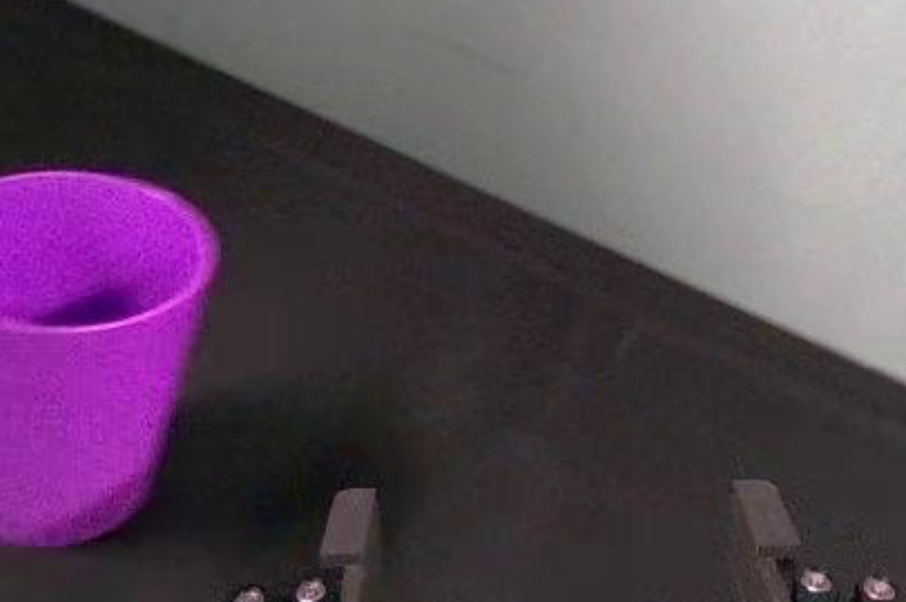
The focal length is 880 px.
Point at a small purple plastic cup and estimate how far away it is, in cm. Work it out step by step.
Location: (56, 279)
Edge pixels: (39, 172), (127, 518)
Size in pixels = √((127 - 39)² + (518 - 172)²) = 357 px
Real size ≈ 9.7 cm
Depth = focal length · real size / size in pixels = 880 · 9.7 / 357 = 23.9 cm
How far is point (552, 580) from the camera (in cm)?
27.2
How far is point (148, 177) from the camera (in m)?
0.390
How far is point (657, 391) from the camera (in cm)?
35.9
